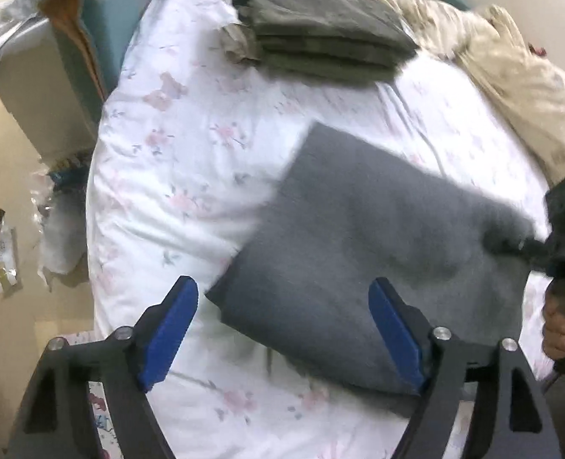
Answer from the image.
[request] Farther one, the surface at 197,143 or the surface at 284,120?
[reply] The surface at 284,120.
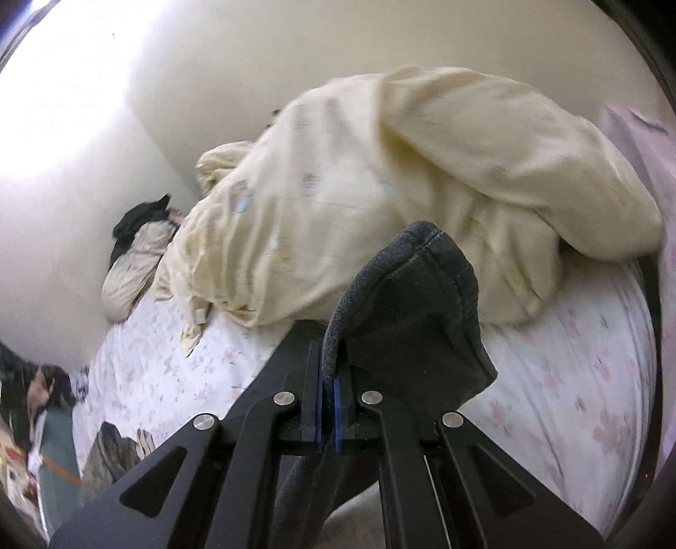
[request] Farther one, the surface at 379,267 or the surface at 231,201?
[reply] The surface at 231,201.
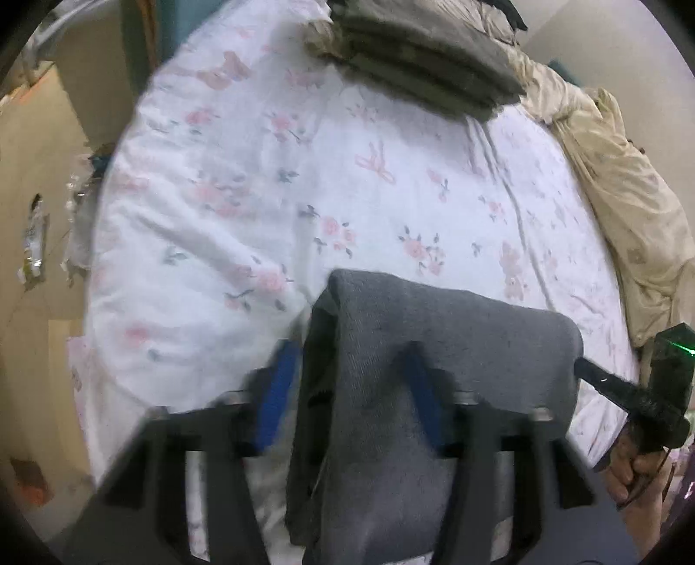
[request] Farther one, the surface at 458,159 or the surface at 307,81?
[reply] The surface at 458,159.
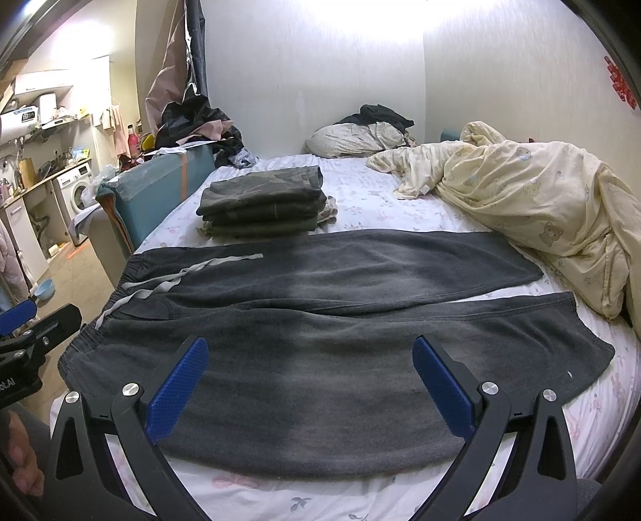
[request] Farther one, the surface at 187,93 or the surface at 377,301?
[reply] The surface at 187,93.
